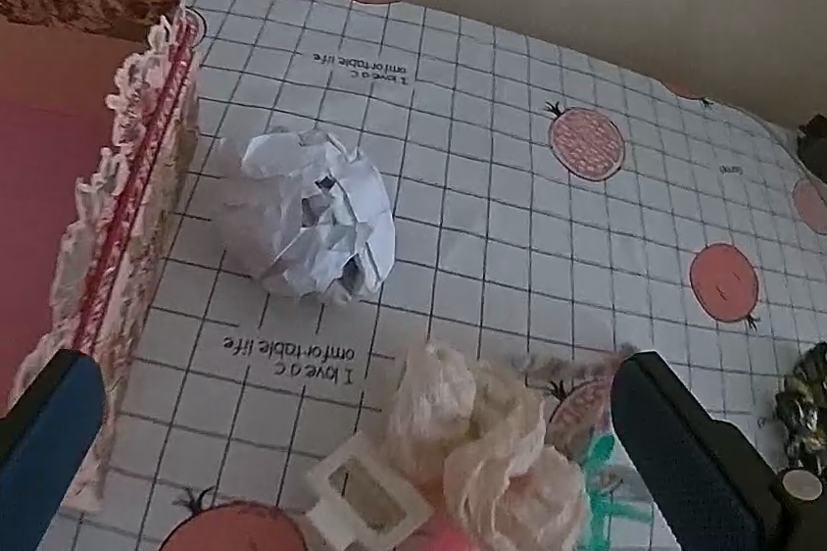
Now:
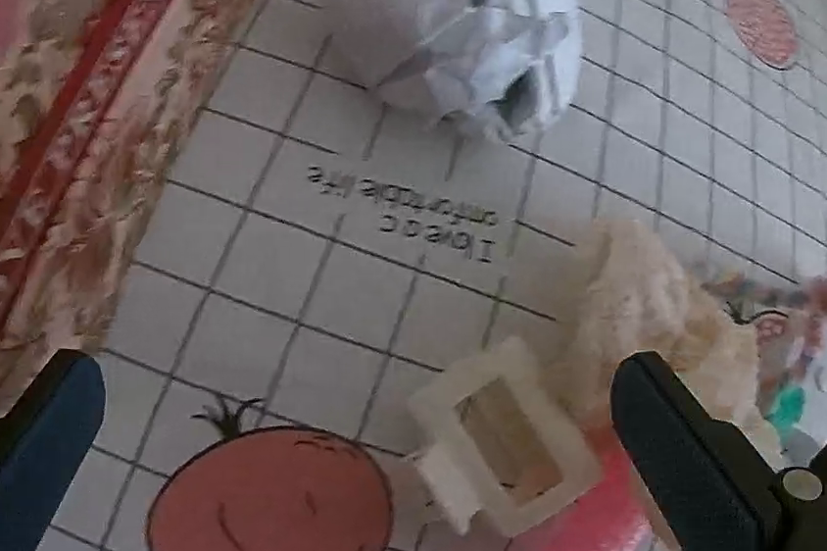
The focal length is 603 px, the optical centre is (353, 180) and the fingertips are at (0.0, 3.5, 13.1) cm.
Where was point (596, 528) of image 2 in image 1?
[442, 547]
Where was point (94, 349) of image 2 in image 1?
[105, 468]
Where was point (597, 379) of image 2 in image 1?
[410, 450]
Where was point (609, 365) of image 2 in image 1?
[415, 442]
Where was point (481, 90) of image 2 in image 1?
[320, 279]
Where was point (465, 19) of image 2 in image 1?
[303, 235]
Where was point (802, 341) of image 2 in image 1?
[605, 402]
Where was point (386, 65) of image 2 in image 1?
[261, 267]
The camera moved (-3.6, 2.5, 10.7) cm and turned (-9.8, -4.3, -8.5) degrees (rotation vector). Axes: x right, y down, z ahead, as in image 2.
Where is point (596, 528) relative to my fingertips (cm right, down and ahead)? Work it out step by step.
In image 1: (442, 547)
Lens distortion: too large to triangulate
Depth ≈ 14.7 cm
Right of the camera ≈ 7.2 cm
Down from the camera ≈ 10.4 cm
From the fingertips = (right, down, depth) - fingertips = (7.2, 10.4, 14.7) - (0.0, 3.5, 13.1) = (7.2, 6.9, 1.6) cm
If I closed now, would that point be between the fingertips? no
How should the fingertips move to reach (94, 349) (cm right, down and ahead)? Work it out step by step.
In image 1: (105, 468)
Lens distortion: too large to triangulate
Depth ≈ 16.3 cm
Right of the camera ≈ -7.7 cm
Down from the camera ≈ 5.0 cm
From the fingertips = (right, down, depth) - fingertips = (-7.7, 5.0, 16.3) - (0.0, 3.5, 13.1) = (-7.7, 1.5, 3.2) cm
If I closed now, would that point be between the fingertips? no
